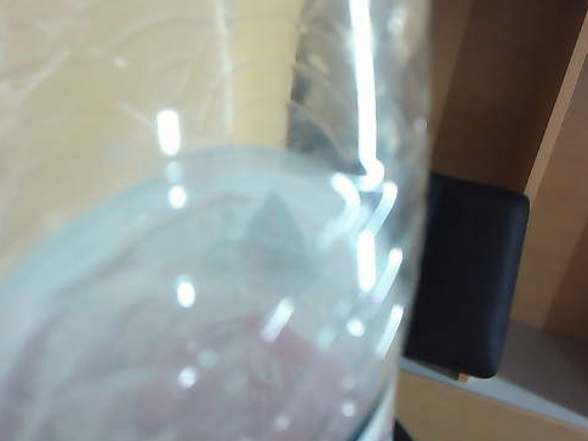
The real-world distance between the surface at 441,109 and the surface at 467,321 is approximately 0.70 metres.
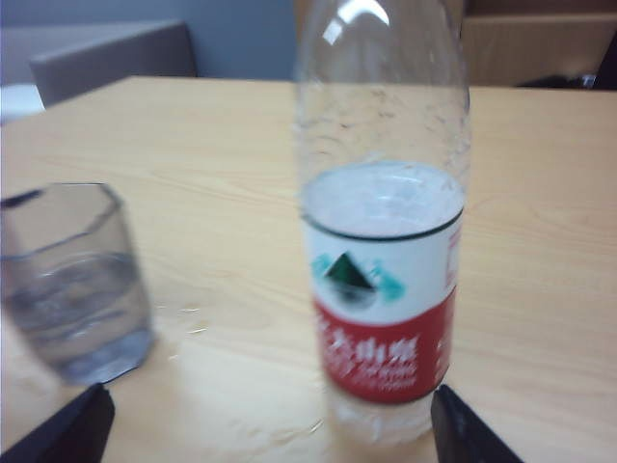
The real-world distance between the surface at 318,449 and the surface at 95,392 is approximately 0.15 metres.
